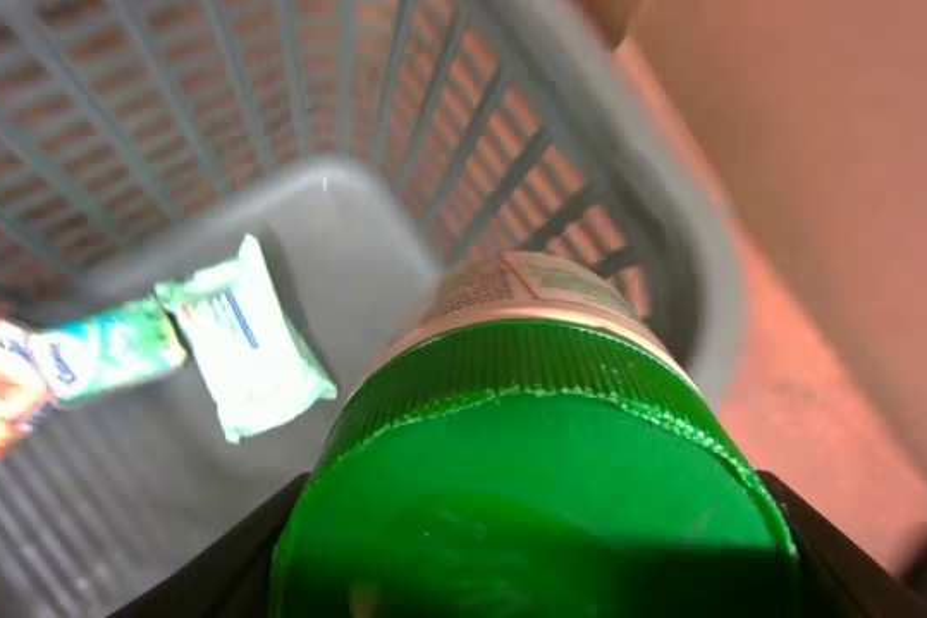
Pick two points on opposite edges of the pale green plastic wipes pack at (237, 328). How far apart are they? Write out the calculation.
Physical span ~ 12.3 cm
Edges: (206, 269), (285, 420)
Span in pixels = sqrt((285 - 206)**2 + (420 - 269)**2) = 170 px
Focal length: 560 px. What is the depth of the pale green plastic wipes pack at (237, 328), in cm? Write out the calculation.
Distance = focal length * physical span / span in pixels = 560 * 12.3 / 170 = 40.5 cm
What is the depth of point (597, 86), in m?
0.237
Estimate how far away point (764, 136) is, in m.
0.526
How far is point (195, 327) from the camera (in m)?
0.379
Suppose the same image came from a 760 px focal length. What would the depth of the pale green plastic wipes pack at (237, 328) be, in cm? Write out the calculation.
Distance = focal length * physical span / span in pixels = 760 * 12.3 / 170 = 55.0 cm
